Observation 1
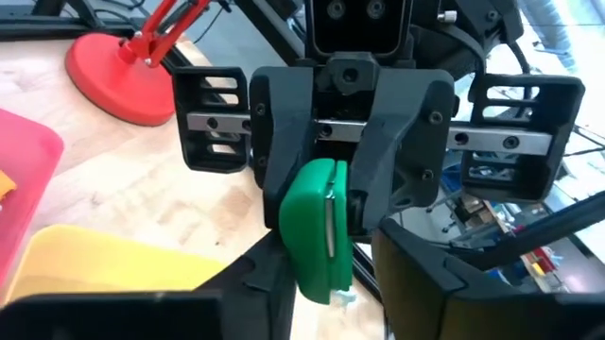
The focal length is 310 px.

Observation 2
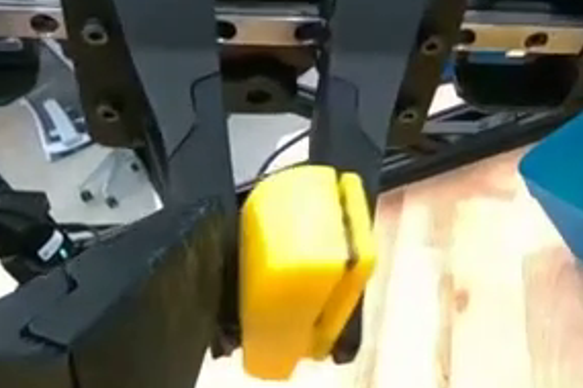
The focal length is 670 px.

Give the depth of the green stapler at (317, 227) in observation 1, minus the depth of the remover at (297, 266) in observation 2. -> -0.9 in
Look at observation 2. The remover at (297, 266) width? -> 0.8 in
